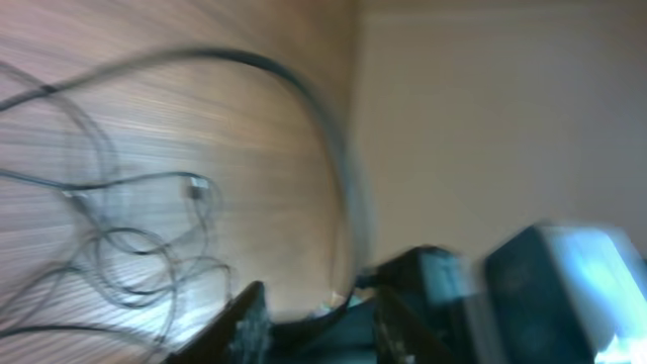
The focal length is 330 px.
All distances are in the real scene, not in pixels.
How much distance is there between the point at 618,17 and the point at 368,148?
59.8 centimetres

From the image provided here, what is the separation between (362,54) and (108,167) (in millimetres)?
757

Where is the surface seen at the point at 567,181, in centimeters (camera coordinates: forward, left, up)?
(72.7, -54.5, 0.4)

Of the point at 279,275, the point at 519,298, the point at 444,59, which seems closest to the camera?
the point at 519,298

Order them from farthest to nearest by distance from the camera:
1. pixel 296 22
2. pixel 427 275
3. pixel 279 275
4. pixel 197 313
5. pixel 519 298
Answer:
pixel 279 275 → pixel 296 22 → pixel 197 313 → pixel 427 275 → pixel 519 298

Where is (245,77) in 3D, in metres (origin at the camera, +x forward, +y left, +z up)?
(0.469, 0.113, 0.151)

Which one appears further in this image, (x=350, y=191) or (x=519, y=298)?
(x=350, y=191)

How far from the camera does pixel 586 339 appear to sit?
0.08 metres

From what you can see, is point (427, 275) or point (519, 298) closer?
point (519, 298)

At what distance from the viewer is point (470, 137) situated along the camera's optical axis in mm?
811

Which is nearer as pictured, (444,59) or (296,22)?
(296,22)

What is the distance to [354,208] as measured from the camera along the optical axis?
91.9cm

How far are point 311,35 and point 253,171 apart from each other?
1.018 ft

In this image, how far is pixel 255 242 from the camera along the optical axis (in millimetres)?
543

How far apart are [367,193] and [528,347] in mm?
806

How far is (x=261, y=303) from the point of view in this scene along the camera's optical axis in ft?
0.28

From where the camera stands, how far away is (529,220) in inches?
29.95

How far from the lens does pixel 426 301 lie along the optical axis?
13.6cm

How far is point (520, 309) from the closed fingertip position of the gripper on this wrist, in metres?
0.07

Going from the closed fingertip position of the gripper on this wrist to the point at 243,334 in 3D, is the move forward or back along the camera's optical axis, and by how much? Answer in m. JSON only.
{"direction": "back", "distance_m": 0.026}

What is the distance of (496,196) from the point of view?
78.8 centimetres

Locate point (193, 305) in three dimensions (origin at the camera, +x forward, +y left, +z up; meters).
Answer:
(0.425, 0.170, -0.160)

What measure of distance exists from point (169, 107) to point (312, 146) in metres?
0.38

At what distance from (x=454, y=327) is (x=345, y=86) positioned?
766mm

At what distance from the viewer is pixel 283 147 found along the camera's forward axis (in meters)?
0.59

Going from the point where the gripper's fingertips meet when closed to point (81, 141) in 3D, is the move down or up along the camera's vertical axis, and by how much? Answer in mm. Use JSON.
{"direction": "up", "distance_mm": 70}

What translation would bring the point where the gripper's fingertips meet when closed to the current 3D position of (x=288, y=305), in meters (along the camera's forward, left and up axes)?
(0.591, 0.074, -0.223)
